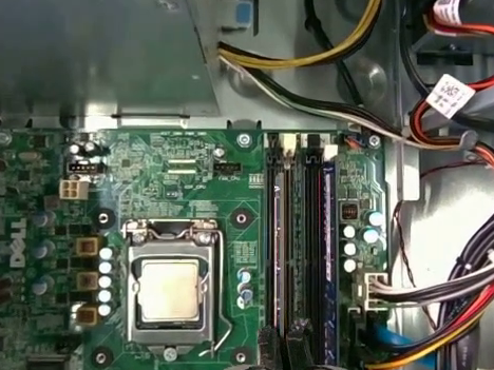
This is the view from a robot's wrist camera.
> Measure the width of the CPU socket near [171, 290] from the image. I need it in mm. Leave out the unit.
47
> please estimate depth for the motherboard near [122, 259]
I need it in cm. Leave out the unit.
22.5
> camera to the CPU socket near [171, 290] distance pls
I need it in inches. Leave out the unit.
8.7
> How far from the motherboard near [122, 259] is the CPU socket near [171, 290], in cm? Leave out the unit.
3.1
